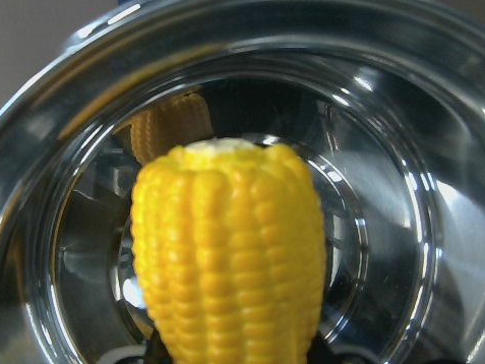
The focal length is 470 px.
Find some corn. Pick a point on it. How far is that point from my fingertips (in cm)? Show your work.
Where the fingertips would meet: at (228, 325), depth ≈ 16.0 cm
Corn: at (228, 248), depth ≈ 12.0 cm
Forward = object depth - fingertip depth = 12.0 - 16.0 = -4.0 cm
Right of the fingertips ≈ -0.3 cm
Down from the fingertips ≈ -3.4 cm
Distance = √(forward² + right² + down²) = √((-4.0)² + (-0.3)² + (-3.4)²) = 5.3 cm
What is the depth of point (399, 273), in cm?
24.9
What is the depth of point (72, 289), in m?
0.241
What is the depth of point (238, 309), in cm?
12.2
